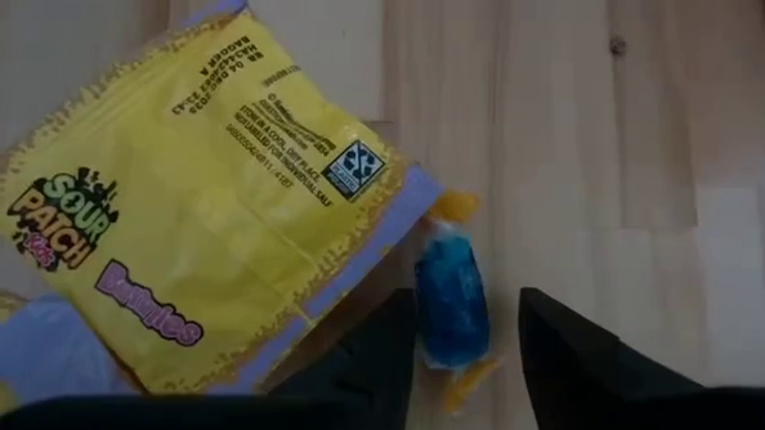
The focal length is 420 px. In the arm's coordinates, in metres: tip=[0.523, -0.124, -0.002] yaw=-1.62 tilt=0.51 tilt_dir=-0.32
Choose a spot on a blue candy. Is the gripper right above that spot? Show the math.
Blue candy: pixel (451, 307)
Going straight down, the gripper lands at: (456, 304)
Offset right in the image ≈ -0.003 m
Offset up in the image ≈ 0.000 m
Image right, in the arm's axes = (cos(yaw), sin(yaw)) = (cos(-1.62), sin(-1.62)) = (-0.049, -0.999)
Image up, in the arm's axes = (-sin(yaw), cos(yaw)) = (0.999, -0.049)
Move = offset right × image right + offset up × image up = -0.003 × (-0.049, -0.999) + 0.000 × (0.999, -0.049) = (0.000, 0.003) m
Target = tip + move = (0.523, -0.124) + (0.000, 0.003) = (0.523, -0.121) m
Distance to move = √(0.000² + 0.003²) = 0.003 m
Lined up (within 0.02 m)? 0.003 < 0.02, so yes
